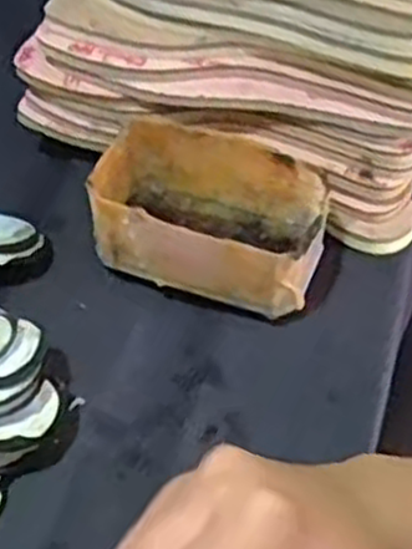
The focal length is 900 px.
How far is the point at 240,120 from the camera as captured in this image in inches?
21.12

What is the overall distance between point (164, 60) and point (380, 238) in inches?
6.42

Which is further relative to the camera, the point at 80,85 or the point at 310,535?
the point at 80,85

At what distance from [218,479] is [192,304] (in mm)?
268

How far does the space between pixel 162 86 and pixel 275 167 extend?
0.082m

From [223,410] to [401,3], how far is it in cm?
22.6

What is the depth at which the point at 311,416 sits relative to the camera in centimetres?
49.2

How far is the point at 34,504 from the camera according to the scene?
44.5 cm

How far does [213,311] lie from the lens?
1.695ft

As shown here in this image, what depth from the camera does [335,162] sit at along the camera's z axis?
21.05 inches

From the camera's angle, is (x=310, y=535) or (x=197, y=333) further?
(x=197, y=333)

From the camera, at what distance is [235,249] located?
1.553 feet

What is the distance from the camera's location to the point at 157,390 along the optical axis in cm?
48.5

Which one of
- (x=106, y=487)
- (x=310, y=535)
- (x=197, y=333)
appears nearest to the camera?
(x=310, y=535)

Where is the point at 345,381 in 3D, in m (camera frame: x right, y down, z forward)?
(0.078, 0.061, 0.507)

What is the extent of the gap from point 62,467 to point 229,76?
0.786ft

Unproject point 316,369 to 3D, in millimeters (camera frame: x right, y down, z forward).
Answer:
(62, 54, 508)

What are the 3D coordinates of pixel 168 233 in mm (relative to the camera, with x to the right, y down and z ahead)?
(-20, -21, 481)

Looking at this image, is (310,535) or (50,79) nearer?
(310,535)

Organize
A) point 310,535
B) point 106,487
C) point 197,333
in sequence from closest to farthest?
point 310,535, point 106,487, point 197,333

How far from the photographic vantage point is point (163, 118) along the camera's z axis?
543 millimetres

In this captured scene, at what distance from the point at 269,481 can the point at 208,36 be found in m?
0.326

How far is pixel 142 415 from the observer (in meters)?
0.479
